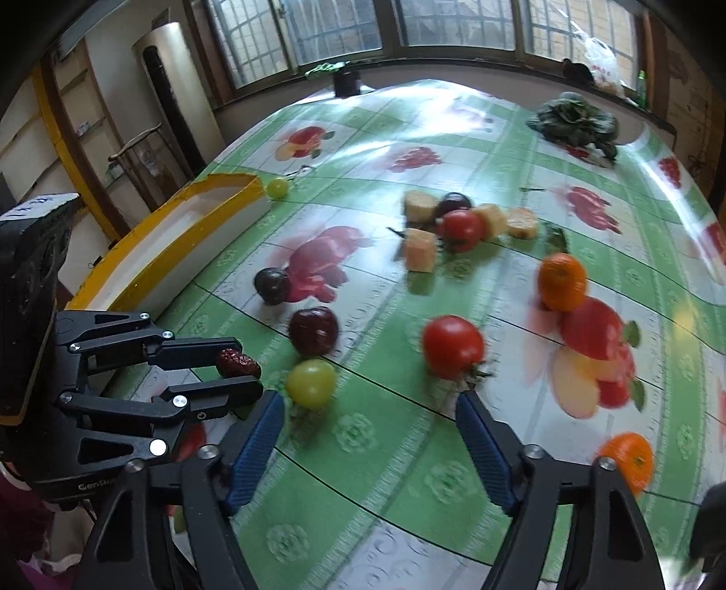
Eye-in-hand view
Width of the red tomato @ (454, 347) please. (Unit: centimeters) 3 cm
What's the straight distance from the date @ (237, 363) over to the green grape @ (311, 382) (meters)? 0.05 m
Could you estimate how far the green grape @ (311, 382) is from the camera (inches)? 5 in
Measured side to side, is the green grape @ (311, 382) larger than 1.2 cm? yes
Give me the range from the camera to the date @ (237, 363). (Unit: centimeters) 14 cm
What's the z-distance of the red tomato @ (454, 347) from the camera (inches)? 5 in
